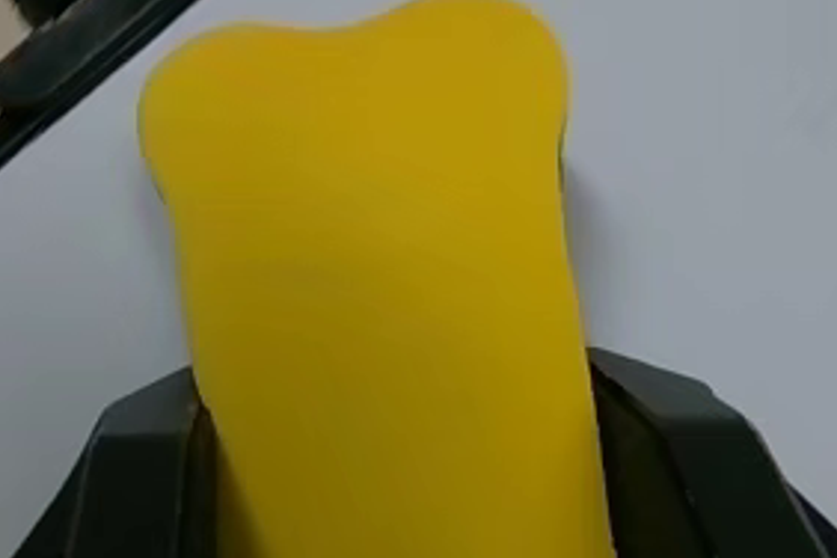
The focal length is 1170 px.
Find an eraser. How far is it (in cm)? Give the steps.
Position in the image: (384, 482)
Opposite edges: (222, 447), (590, 403)
Span in the image = √((590 - 222)² + (447 - 403)²) = 371 px
Real span ≈ 2.8 cm
Distance from the camera = focal length × real span / span in the image = 1170 × 2.8 / 371 = 8.8 cm
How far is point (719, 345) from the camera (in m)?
0.107
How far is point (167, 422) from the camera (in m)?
0.087
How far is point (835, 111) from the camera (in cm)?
11.3
